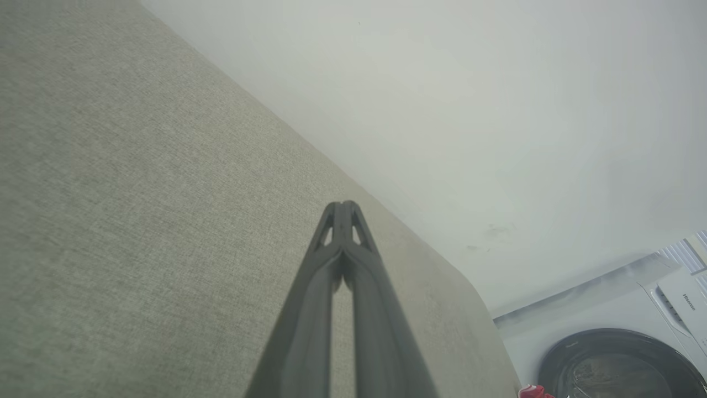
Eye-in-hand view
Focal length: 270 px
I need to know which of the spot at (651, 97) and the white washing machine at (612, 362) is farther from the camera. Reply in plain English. Looks like the white washing machine at (612, 362).
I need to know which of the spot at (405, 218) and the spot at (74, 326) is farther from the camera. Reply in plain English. Looks like the spot at (405, 218).
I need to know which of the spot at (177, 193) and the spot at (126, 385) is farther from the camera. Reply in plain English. Looks like the spot at (177, 193).
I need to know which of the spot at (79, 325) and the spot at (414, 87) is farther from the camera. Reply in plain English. Looks like the spot at (414, 87).
